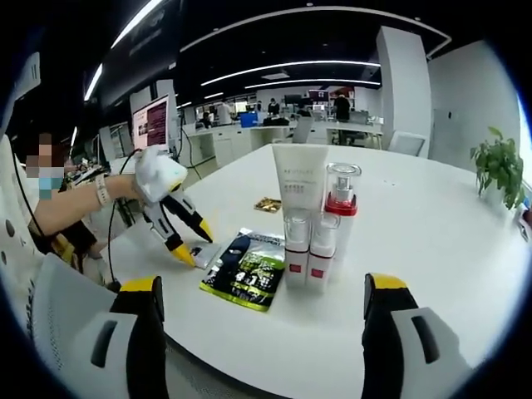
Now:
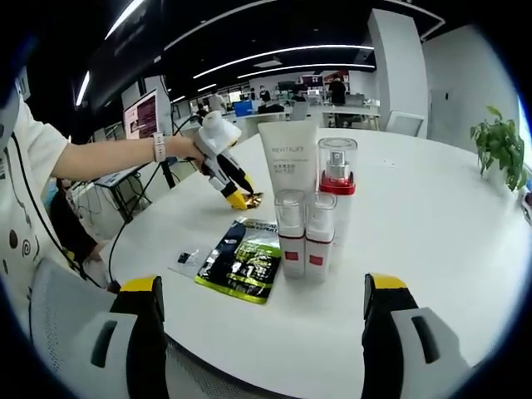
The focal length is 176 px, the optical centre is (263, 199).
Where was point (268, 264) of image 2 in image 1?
[271, 275]
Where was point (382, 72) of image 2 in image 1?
[388, 90]
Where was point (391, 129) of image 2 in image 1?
[394, 148]
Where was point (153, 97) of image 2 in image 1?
[164, 103]
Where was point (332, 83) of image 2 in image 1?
[337, 99]
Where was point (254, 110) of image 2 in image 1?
[260, 122]
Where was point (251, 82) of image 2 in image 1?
[258, 93]
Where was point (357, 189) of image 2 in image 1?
[358, 209]
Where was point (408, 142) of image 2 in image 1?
[409, 162]
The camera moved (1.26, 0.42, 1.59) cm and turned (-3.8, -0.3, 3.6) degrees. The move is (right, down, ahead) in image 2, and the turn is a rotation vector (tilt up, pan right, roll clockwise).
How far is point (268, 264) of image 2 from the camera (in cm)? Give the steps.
Match in image 1: (271, 275)
Lens distortion: small
Corrected for the turn = (271, 275) rotated by (3.8, 0.3, -3.6) degrees = (276, 261)
Parallax in x = 276 - 268 = 8 px, too small to triangulate
Estimated depth ~ 24.0 cm
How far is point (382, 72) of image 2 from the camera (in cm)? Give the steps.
Match in image 1: (388, 90)
Lens distortion: too large to triangulate
Estimated depth ~ 166.6 cm
